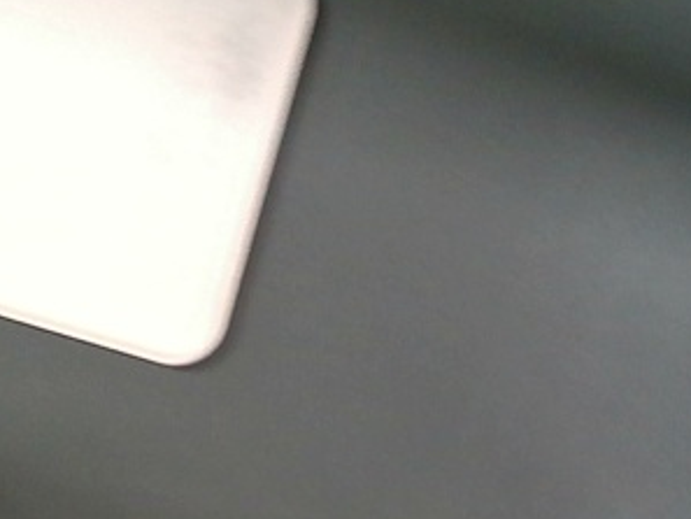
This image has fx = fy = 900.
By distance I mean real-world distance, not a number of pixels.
1. distance the spot at pixel column 289, row 308 and the spot at pixel column 519, row 50
roughly 21.9 centimeters
2. Estimate depth: the spot at pixel column 429, row 105.
roughly 58.5 centimeters
3. Find the distance between the spot at pixel column 138, row 5 and the camera.
roughly 58.9 centimeters
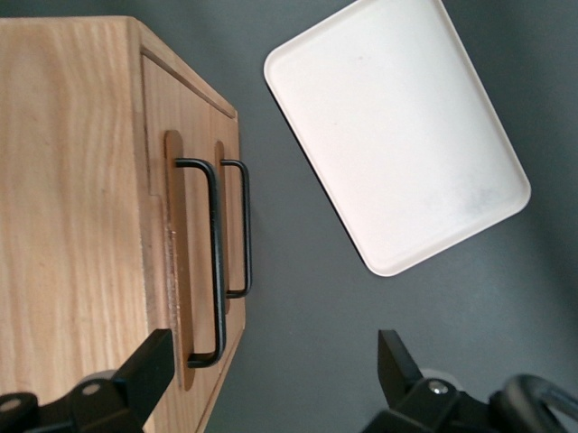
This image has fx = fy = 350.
4. distance the spot at pixel column 360, row 179 and the spot at pixel column 378, row 210
roughly 5.5 centimeters
5. Estimate depth: the spot at pixel column 378, row 210.
roughly 53.2 centimeters
6. Find the distance between the spot at pixel column 360, row 179 and the camera.
roughly 52.7 centimeters
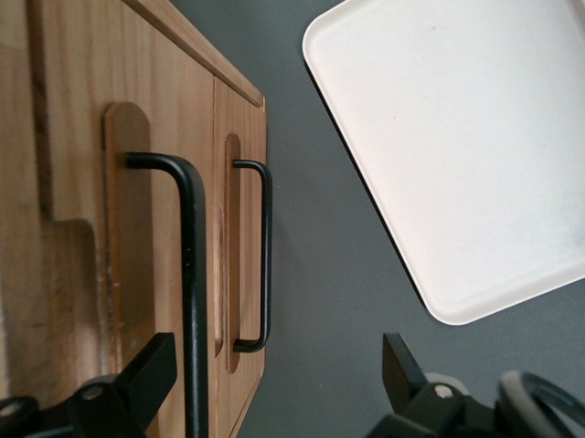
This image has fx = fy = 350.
7. distance the spot at pixel column 357, row 229 and the spot at pixel column 122, row 246
roughly 30.0 centimeters
8. Estimate depth: the spot at pixel column 357, row 229.
roughly 41.2 centimeters
9. Find the distance between the spot at pixel column 120, row 251 and the camera.
roughly 14.7 centimeters
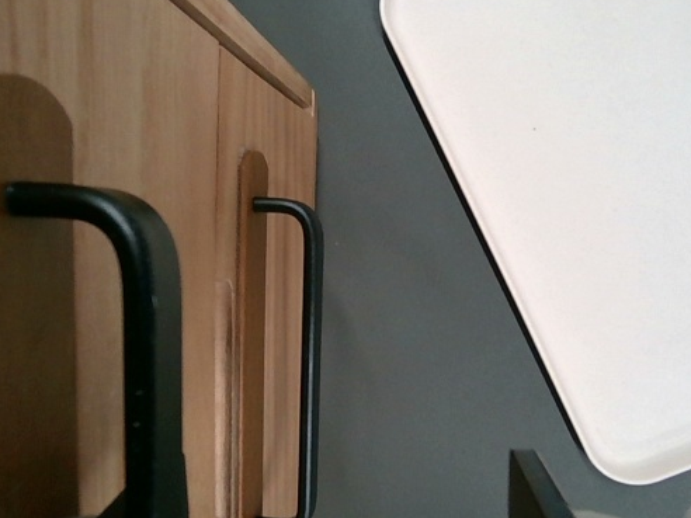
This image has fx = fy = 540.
10. distance the spot at pixel column 45, row 232 and the spot at pixel column 530, row 149
roughly 30.2 centimeters
11. Estimate depth: the spot at pixel column 45, row 232.
roughly 12.3 centimeters
12. Find the distance between the spot at pixel column 634, row 294 and the camera.
roughly 34.4 centimeters
